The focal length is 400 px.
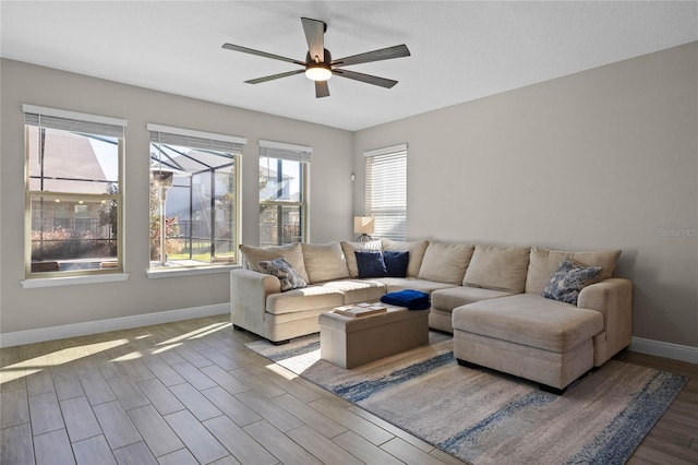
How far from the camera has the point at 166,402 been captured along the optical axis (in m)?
2.69

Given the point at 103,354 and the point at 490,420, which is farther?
the point at 103,354

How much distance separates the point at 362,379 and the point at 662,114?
356 centimetres

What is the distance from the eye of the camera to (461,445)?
2.17 metres

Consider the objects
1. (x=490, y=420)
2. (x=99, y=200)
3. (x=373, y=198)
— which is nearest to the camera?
(x=490, y=420)

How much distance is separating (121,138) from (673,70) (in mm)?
5548

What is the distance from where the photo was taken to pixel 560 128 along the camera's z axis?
432 cm

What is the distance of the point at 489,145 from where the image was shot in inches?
196

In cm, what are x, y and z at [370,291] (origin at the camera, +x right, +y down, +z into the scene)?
(25, 70, 469)

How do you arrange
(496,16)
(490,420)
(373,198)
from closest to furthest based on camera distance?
1. (490,420)
2. (496,16)
3. (373,198)

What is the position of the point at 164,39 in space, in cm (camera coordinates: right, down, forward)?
(-158, -164, 342)

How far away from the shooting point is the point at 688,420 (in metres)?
2.45

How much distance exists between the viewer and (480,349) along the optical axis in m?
3.22

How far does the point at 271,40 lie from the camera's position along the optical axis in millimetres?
3477

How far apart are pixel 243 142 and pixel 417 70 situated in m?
2.59

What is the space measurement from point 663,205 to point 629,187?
32 cm

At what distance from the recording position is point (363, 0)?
2.80m

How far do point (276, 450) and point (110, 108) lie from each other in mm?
4102

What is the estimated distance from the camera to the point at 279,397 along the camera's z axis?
9.08ft

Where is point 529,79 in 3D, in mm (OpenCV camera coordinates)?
(1959, -1663, 4344)

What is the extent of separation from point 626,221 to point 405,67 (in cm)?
261

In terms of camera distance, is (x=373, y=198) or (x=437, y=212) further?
(x=373, y=198)

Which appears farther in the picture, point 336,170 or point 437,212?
point 336,170
